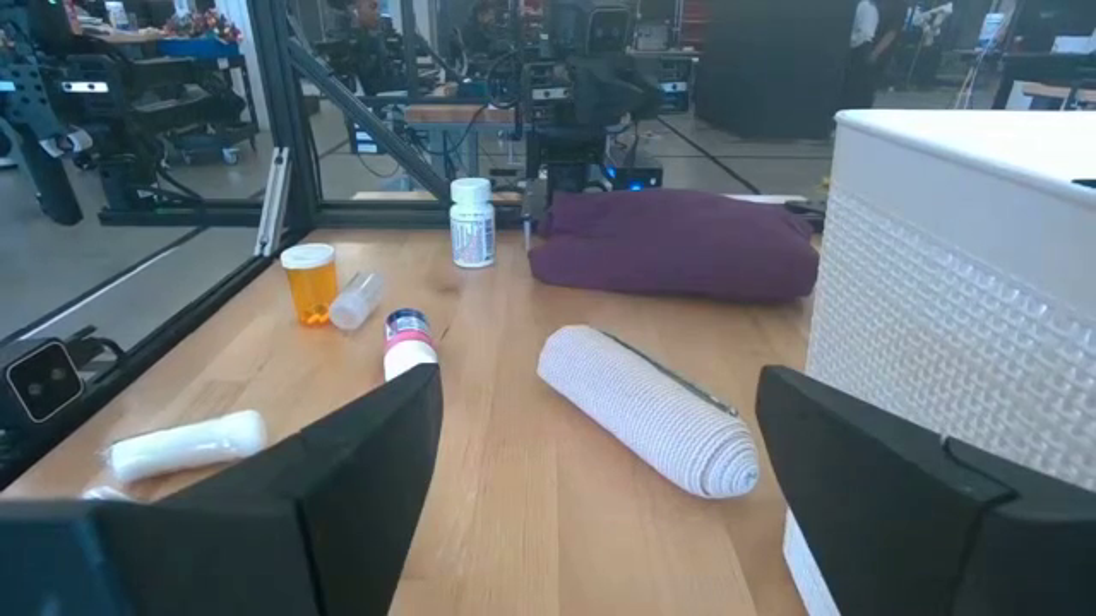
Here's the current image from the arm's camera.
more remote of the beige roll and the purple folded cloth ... purple folded cloth
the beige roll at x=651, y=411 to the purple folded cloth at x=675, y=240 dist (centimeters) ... 27
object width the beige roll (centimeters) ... 5
